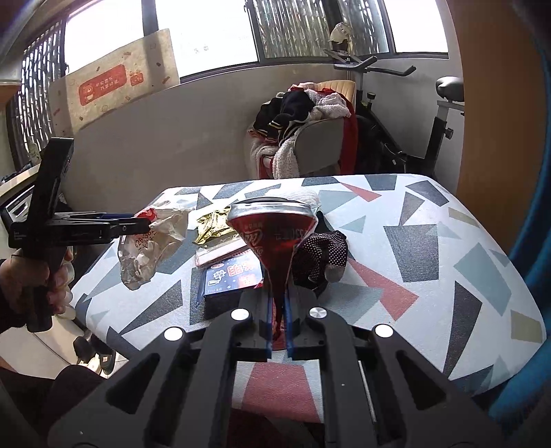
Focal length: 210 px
Need depth of the blue-red packet at x=231, y=276 from the camera. Tell me briefly. -> 281 mm.
Please tell me the depth of pixel x=265, y=57 as seen from the camera. Answer in a sentence. -> Pixel x=265, y=57 sits about 1225 mm away.
Quick check: how far is the cardboard box at x=117, y=90 from the bag at x=152, y=241? Tell me briefly. -> Approximately 1440 mm.
What depth would a depth sensor at the camera report for the cardboard box at x=117, y=90? Tell me briefly. -> Close to 898 mm.
Not the pixel distance, the real one: how far is the blue-red packet at x=231, y=276 from the crushed red soda can at x=272, y=241? Answer in a sentence. -> My estimate is 209 mm.
Am I right that the crushed red soda can at x=272, y=241 is closer to the camera than the bag at x=152, y=241, or not? -> Yes.
Where along the depth axis is pixel x=373, y=139, counting from the camera? Tell me briefly. -> Around 1084 mm.
Check whether the distance from the camera to pixel x=449, y=228 is below 600 mm. -> Yes.
